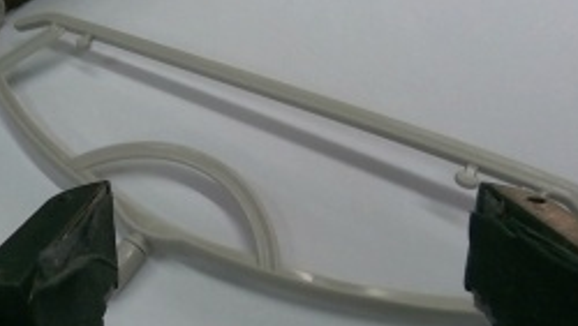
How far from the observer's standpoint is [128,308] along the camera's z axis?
8.17 inches

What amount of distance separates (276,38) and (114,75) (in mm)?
104

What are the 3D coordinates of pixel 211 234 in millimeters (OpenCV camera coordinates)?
(-37, 34, 232)

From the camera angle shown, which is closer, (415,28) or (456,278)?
(456,278)

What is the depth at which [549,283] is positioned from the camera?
80mm

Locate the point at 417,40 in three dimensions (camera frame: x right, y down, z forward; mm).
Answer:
(78, -75, 321)

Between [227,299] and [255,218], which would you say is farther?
[255,218]

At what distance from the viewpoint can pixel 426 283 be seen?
21.7cm

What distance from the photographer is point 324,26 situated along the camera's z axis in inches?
13.01

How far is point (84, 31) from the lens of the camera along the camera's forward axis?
32.6 centimetres

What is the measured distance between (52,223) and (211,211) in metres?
0.162

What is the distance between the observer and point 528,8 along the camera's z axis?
339 mm

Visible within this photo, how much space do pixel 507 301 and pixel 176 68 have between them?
25.6 cm

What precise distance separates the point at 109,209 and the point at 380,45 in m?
0.256

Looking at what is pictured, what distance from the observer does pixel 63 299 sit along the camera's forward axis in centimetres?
7.3

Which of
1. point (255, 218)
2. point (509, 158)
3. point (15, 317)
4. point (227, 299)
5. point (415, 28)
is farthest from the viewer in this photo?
point (415, 28)

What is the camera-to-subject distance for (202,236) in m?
0.231

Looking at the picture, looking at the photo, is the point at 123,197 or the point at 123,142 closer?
the point at 123,197

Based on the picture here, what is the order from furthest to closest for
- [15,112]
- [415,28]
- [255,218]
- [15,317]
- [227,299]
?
[415,28]
[15,112]
[255,218]
[227,299]
[15,317]

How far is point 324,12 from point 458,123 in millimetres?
122

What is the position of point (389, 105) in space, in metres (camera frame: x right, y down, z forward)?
(0.055, -0.032, 0.285)

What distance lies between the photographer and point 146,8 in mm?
347

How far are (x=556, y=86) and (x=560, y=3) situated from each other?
3.25 inches
